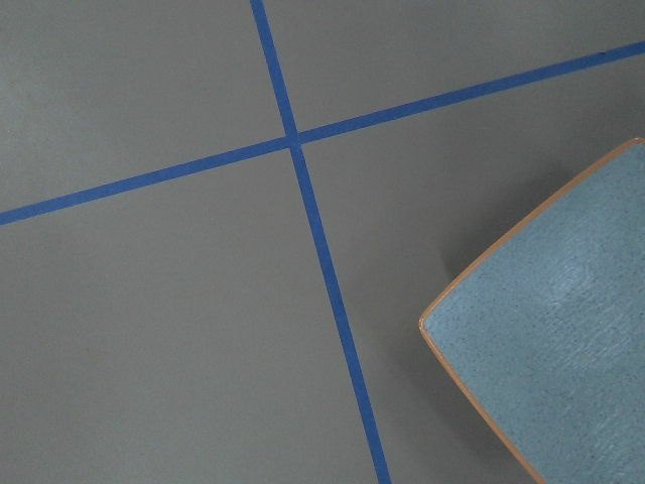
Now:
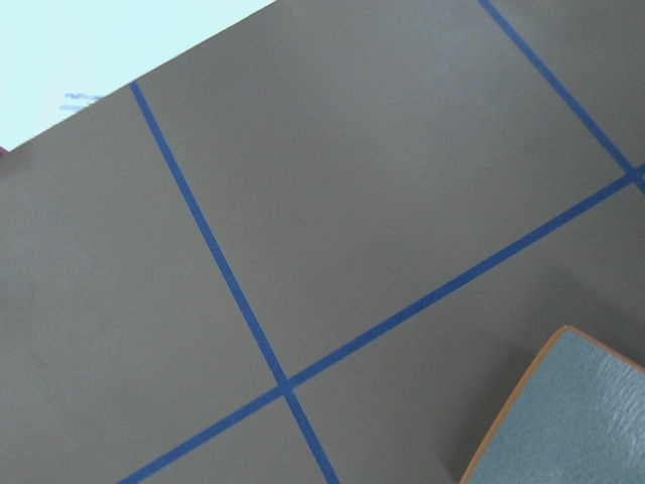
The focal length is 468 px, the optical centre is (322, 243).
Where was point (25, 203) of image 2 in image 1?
out of view
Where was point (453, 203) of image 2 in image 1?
out of view
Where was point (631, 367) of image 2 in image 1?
out of view
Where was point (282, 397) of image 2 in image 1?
[288, 149]
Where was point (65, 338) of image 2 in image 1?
[40, 19]
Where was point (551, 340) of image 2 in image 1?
[615, 146]
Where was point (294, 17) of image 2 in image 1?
out of view
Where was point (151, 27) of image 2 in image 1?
out of view
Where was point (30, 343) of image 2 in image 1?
out of view
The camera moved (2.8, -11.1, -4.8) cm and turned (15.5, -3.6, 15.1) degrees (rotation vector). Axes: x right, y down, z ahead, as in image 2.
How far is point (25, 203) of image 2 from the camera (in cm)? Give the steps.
Same point in image 1: out of view, so can't triangulate
Depth by eye ≈ 53.8 cm
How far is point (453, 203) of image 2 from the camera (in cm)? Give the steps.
Same point in image 1: out of view, so can't triangulate
Depth by eye ≈ 48.1 cm
